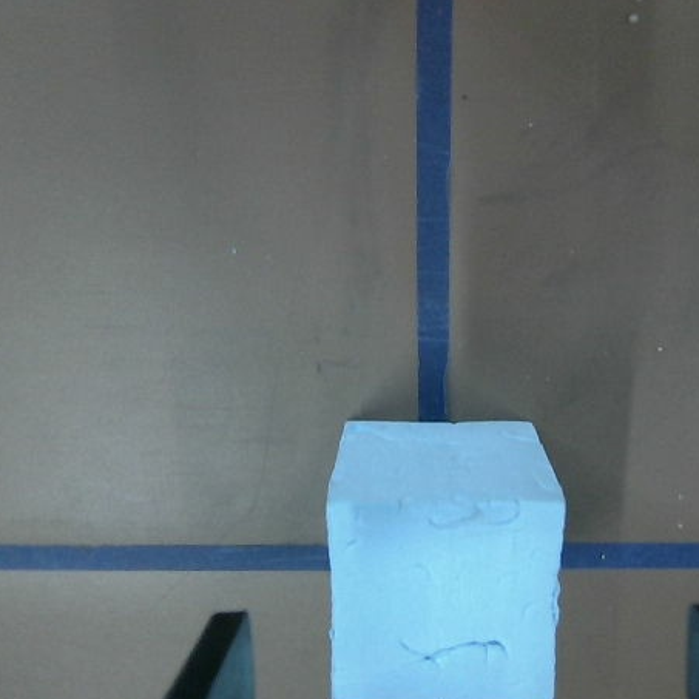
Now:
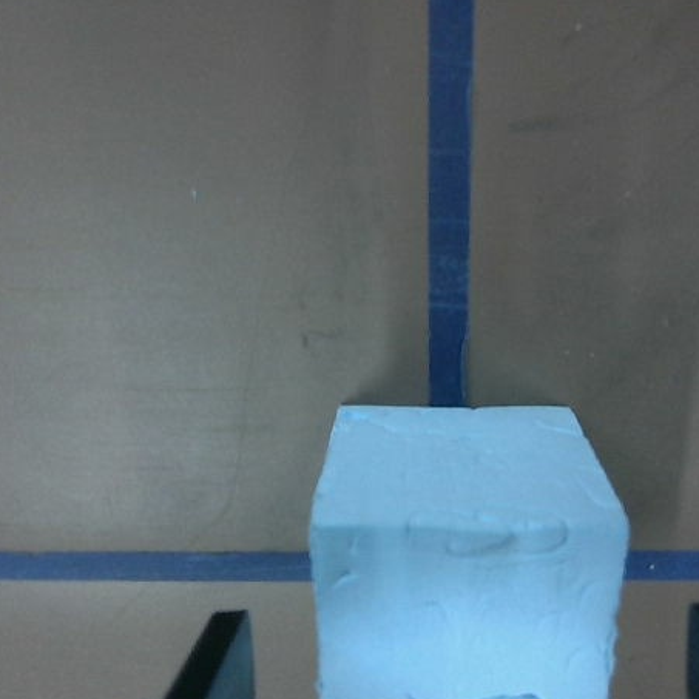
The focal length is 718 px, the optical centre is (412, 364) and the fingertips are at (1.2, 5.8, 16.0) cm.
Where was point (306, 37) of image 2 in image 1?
[324, 134]
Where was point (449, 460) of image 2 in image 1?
[432, 459]
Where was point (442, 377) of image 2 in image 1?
[428, 397]
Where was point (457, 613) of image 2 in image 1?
[438, 573]
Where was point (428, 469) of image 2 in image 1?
[416, 466]
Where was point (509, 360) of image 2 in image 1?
[482, 384]
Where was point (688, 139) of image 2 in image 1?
[618, 209]
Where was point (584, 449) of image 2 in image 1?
[538, 451]
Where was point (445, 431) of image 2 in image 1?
[430, 439]
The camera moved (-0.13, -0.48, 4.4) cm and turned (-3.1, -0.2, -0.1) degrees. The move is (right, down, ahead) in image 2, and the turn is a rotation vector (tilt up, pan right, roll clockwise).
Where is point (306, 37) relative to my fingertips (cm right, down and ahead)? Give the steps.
In image 1: (324, 134)
Lens distortion: small
With the camera's turn undone = (324, 134) rotated by (3.1, 0.2, 0.1) degrees = (325, 90)
Shift in y = 90 - 37 = 53 px
Pixels from centre = 90 - 364 = -274 px
Depth = (focal length × move down - pixels from centre × move ahead) / shift = (718 × (-0.48) - (-274) × 4.4) / 53 = (-344.64 - (-1205.6)) / 53 = 860.96 / 53 = 16.2 cm
Right of the camera = (x - centre x) × depth / focal length = (306 - 412) × 16.2 / 718 = -2.4 cm
Down from the camera = (y - centre y) × depth / focal length = (37 - 364) × 16.2 / 718 = -7.4 cm
From the fingertips = (right, down, depth) - fingertips = (-2.4, -7.4, 16.2) - (1.2, 5.8, 16.0) = (-3.6, -13.2, 0.2) cm
Between the fingers? no
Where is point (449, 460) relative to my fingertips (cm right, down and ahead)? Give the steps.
In image 1: (432, 459)
Lens distortion: small
With the camera's turn undone = (432, 459) rotated by (3.1, 0.2, 0.1) degrees = (434, 420)
Shift in y = 420 - 460 = -40 px
Pixels from centre = 420 - 364 = 56 px
Depth = (focal length × move down - pixels from centre × move ahead) / shift = (718 × (-0.48) - 56 × 4.4) / (-40) = (-344.64 - 246.4) / (-40) = -591.04 / (-40) = 14.8 cm
Right of the camera = (x - centre x) × depth / focal length = (449 - 412) × 14.8 / 718 = 0.8 cm
Down from the camera = (y - centre y) × depth / focal length = (460 - 364) × 14.8 / 718 = 2.0 cm
From the fingertips = (right, down, depth) - fingertips = (0.8, 2.0, 14.8) - (1.2, 5.8, 16.0) = (-0.4, -3.8, -1.2) cm
Between the fingers? no
